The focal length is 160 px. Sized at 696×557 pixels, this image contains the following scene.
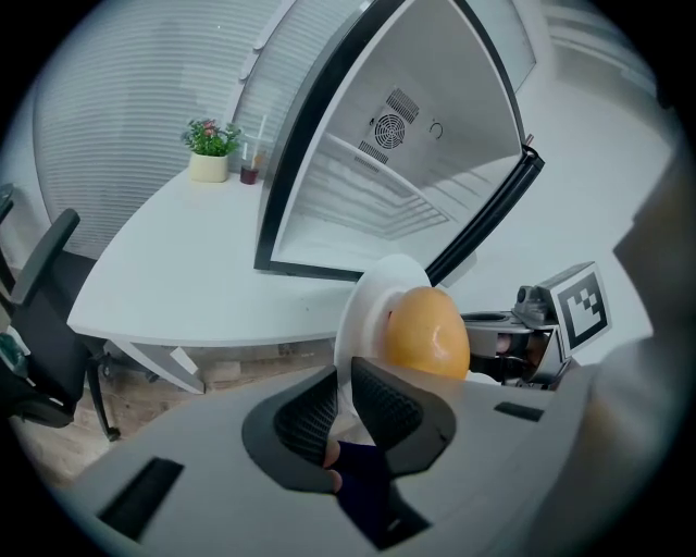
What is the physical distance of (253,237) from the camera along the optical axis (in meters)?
0.304

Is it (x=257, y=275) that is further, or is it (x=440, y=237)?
(x=440, y=237)

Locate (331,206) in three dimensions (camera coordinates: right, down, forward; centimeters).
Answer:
(-4.1, -18.8, 40.8)

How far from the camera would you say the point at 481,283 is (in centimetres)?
72.4

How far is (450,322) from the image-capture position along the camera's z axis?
104 millimetres

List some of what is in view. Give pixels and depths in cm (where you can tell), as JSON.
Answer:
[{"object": "food", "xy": [427, 332], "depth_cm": 10.4}, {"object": "plate", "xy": [364, 299]}]

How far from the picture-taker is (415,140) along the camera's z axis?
330mm

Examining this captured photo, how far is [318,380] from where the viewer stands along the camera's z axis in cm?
8.2

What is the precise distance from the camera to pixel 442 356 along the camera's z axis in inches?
3.87

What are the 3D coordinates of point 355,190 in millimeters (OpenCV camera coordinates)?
(22, -227, 398)

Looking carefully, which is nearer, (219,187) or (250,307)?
(250,307)

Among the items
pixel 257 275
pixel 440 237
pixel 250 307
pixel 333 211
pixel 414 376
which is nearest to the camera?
pixel 414 376

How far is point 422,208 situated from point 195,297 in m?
0.531

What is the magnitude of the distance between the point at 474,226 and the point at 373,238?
259 mm

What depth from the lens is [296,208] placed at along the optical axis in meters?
0.346

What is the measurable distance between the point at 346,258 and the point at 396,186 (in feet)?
0.940

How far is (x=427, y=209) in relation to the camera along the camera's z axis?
0.403 m

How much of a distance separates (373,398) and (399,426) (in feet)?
0.084
